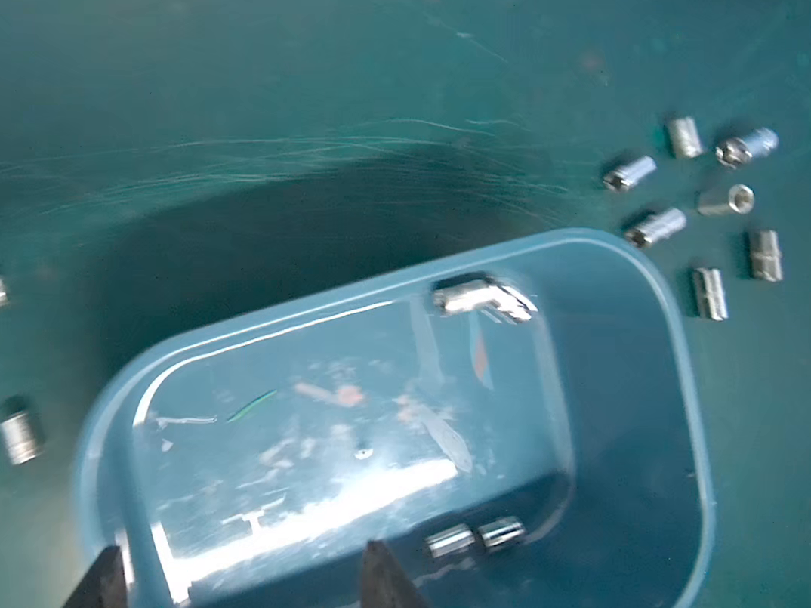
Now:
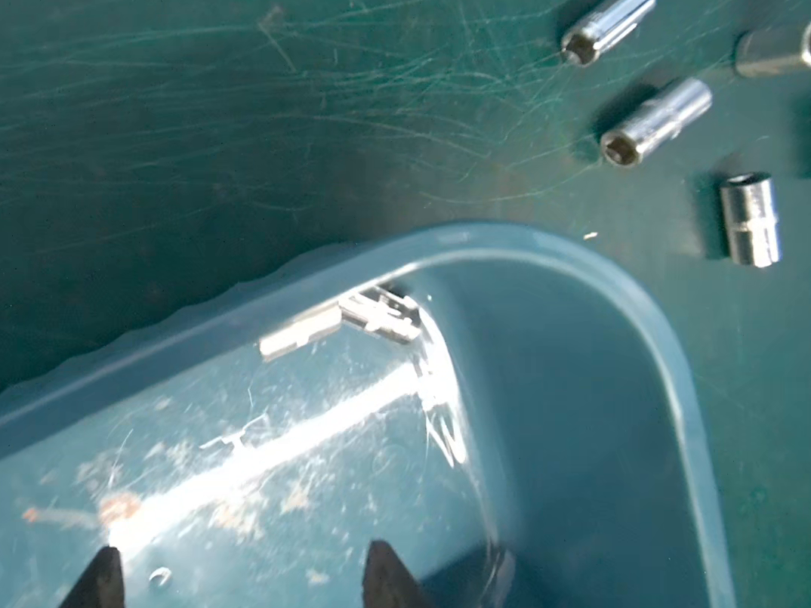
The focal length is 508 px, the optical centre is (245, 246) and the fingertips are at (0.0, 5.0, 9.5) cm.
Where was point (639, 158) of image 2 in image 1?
[647, 245]
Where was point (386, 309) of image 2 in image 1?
[513, 300]
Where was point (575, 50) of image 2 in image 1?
[612, 184]
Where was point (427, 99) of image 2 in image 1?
[534, 195]
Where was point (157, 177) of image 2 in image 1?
[395, 210]
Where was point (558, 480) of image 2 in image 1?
[607, 409]
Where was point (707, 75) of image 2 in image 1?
[681, 208]
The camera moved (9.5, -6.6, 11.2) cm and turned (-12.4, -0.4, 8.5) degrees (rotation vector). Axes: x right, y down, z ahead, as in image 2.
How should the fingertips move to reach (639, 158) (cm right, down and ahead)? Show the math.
Match in image 1: (647, 245)
Lens distortion: small
Corrected for the turn = (647, 245) rotated by (12.4, 0.4, -8.5) degrees = (655, 70)
Parallax in y = 70 - 158 = -88 px
Pixels from centre = 70 - 246 = -176 px
Depth = (focal length * move down - pixels from centre * move ahead) / parallax = (508 * (-6.6) - (-176) * 11.2) / (-88) = (-3352.8 - (-1971.2)) / (-88) = -1381.6 / (-88) = 15.7 cm
Right of the camera = (x - centre x) * depth / focal length = (639 - 245) * 15.7 / 508 = 12.2 cm
Down from the camera = (y - centre y) * depth / focal length = (158 - 246) * 15.7 / 508 = -2.7 cm
From the fingertips = (right, down, depth) - fingertips = (12.2, -2.7, 15.7) - (0.0, 5.0, 9.5) = (12.2, -7.7, 6.2) cm
Between the fingers? no
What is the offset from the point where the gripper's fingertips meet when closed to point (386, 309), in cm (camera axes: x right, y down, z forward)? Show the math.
Match in image 1: (513, 300)
Lens distortion: small
Corrected for the turn = (513, 300) rotated by (12.4, 0.4, -8.5) degrees = (517, 149)
Parallax in y = 149 - 309 = -160 px
Pixels from centre = 149 - 246 = -97 px
Depth = (focal length * move down - pixels from centre * move ahead) / parallax = (508 * (-6.6) - (-97) * 11.2) / (-160) = (-3352.8 - (-1086.4)) / (-160) = -2266.4 / (-160) = 14.2 cm
Right of the camera ~ 3.9 cm
Down from the camera ~ 1.6 cm
From the fingertips = (right, down, depth) - fingertips = (3.9, 1.6, 14.2) - (0.0, 5.0, 9.5) = (3.9, -3.4, 4.7) cm
Between the fingers? no
